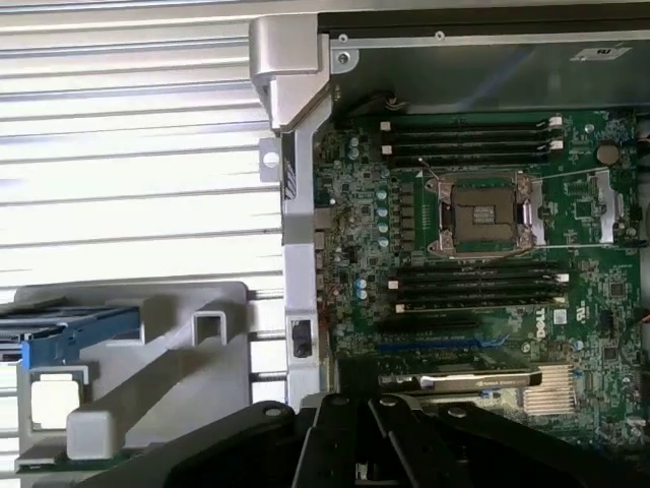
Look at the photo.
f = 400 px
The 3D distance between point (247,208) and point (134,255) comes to 12 cm.
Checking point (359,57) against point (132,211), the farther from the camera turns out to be point (132,211).
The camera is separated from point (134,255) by 37 cm.
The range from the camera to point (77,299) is 37 cm.
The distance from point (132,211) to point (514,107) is 36 cm.
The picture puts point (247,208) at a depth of 37 cm.
